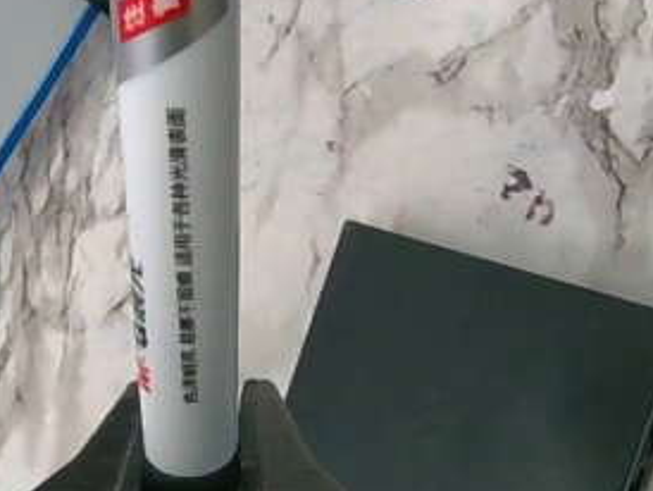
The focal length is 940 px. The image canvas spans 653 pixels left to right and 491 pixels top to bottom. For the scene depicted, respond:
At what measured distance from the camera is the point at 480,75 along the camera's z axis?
29.6cm

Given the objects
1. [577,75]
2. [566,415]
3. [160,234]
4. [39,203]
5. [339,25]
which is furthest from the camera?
[39,203]

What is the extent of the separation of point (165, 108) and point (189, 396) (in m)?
0.03

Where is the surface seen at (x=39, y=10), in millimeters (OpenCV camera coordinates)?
(-112, -92, 360)

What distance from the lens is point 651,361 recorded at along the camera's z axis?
0.23 meters

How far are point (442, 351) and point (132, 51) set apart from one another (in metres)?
0.20

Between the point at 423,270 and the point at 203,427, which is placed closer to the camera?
the point at 203,427

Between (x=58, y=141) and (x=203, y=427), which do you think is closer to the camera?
(x=203, y=427)

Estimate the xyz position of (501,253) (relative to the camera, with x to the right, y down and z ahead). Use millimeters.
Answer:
(51, 3, 281)

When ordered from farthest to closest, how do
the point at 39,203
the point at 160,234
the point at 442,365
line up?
1. the point at 39,203
2. the point at 442,365
3. the point at 160,234

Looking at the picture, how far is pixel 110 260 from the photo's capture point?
365mm

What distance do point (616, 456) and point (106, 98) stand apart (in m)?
0.25

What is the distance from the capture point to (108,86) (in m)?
0.39

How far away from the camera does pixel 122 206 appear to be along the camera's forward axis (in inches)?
14.48

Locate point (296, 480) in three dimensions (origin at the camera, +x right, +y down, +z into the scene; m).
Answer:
(-0.003, 0.025, 0.099)

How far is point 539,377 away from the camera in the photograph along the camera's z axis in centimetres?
24.2

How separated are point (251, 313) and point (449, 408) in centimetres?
9.5

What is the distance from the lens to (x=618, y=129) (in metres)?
0.27

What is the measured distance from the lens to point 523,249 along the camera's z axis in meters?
0.28

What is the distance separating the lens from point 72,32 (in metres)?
0.37

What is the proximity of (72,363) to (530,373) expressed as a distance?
7.73 inches

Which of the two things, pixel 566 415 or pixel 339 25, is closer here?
pixel 566 415

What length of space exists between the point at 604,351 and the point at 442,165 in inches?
3.40
